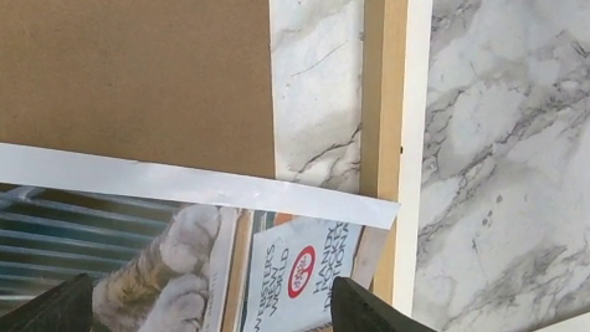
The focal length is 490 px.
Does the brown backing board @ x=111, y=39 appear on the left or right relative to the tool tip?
left
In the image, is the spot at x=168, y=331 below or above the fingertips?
below
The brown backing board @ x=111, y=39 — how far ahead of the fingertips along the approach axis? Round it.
4 inches
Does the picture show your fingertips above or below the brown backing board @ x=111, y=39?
below
